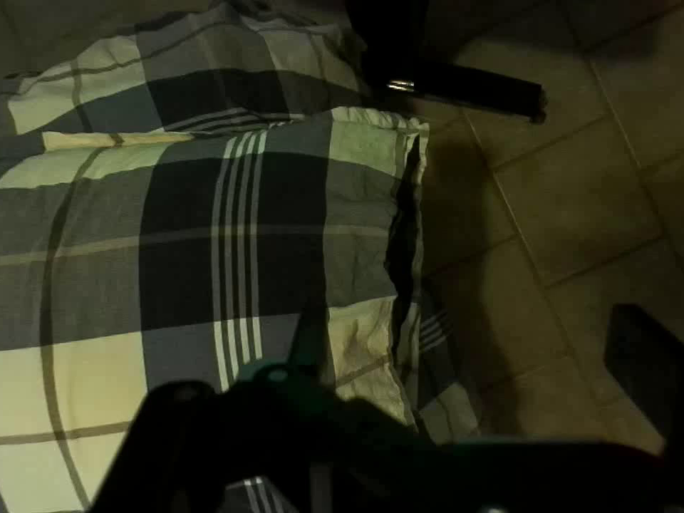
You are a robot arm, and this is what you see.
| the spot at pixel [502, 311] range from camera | 119.6 centimeters |
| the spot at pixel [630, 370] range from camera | 14.1 centimeters |
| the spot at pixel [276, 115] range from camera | 54.0 centimeters |
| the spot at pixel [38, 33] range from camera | 132.0 centimeters |
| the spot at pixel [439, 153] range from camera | 119.9 centimeters |
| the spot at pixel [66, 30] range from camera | 130.8 centimeters |
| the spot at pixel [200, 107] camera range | 53.5 centimeters |
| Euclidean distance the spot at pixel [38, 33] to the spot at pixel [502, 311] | 130.3 centimeters |
